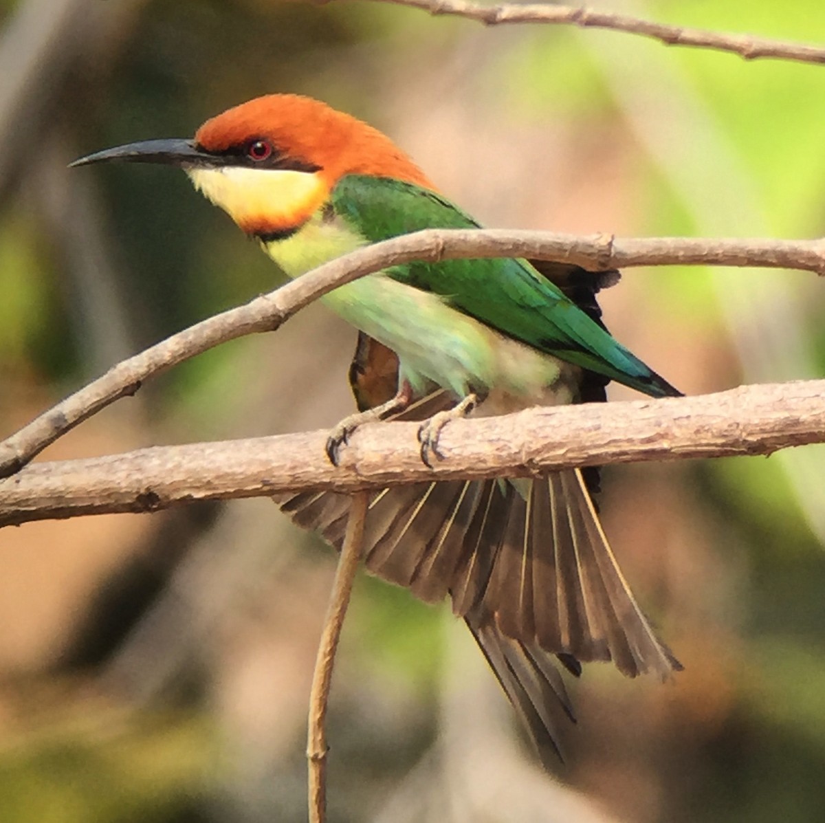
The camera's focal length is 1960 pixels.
The distance from the camera to the bird comes out to 418 millimetres.
